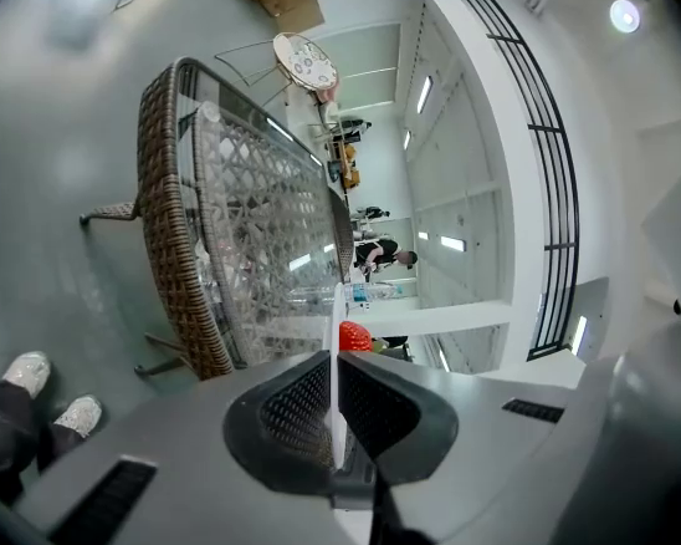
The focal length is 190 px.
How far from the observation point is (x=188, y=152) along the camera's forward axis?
0.140m

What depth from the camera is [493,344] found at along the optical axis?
2285mm

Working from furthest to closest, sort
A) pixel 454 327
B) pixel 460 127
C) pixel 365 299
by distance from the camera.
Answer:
pixel 460 127 > pixel 454 327 > pixel 365 299

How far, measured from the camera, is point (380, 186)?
566.3 centimetres

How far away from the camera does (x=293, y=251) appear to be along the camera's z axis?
38.5cm

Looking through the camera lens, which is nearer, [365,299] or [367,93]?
[365,299]

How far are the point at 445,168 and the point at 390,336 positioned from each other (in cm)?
351.6

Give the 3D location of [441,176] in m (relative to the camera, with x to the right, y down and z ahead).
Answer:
(2.253, -2.087, 3.568)

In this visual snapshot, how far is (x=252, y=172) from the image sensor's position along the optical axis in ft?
0.866

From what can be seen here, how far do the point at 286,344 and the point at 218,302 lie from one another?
164 millimetres

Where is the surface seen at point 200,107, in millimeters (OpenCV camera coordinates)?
(-164, -194, 140)

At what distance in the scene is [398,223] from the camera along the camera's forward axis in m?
5.783

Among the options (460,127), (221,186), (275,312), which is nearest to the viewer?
(221,186)

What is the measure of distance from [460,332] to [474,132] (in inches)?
149.78

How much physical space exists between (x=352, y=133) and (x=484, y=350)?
6776mm

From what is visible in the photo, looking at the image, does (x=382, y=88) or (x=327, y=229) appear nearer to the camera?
(x=327, y=229)

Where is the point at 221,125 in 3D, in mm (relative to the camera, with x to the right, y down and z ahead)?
(-160, -200, 184)

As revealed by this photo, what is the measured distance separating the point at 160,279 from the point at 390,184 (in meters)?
6.385

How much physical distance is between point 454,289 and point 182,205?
4688 millimetres

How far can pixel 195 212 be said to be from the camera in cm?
16.3

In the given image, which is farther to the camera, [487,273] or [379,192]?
[379,192]

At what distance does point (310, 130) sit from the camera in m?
3.277

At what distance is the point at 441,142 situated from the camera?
123.97 inches
